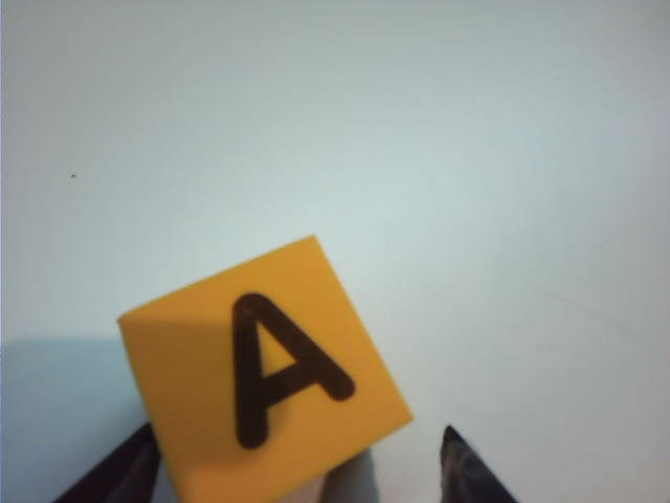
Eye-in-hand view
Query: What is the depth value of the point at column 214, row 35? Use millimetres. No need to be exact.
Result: 207
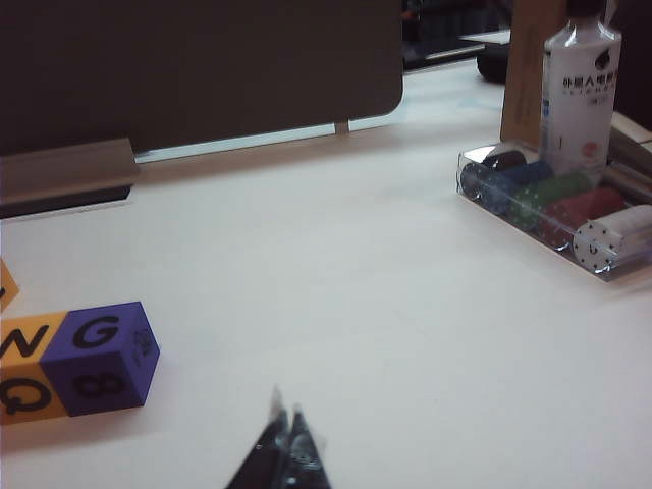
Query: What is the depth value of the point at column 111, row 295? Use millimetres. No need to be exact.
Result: 429
